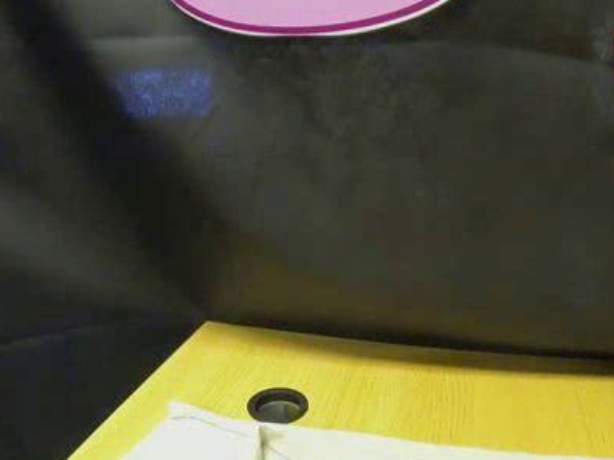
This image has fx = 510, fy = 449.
Is the camera more than 0.76 m away from point x=103, y=274?
no
Which is farther from the spot the photo was taken from, point x=402, y=101 or point x=31, y=211? Answer in a sentence.
Given point x=402, y=101 and point x=31, y=211, the farther one from the lens is point x=31, y=211.
How far back from the lens is point x=78, y=152? Answer in a sentence.
The camera sees point x=78, y=152 at a depth of 0.478 m.
